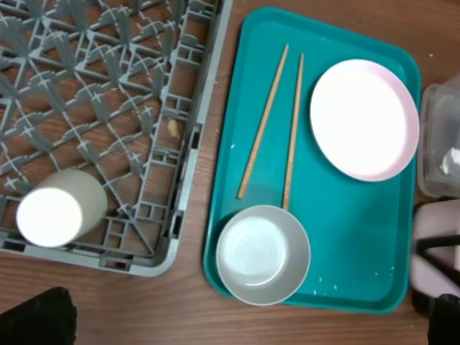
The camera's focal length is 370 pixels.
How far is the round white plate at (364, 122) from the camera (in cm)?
57.1
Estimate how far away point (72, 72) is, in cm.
44.9
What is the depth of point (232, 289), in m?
0.444
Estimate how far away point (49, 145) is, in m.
0.422
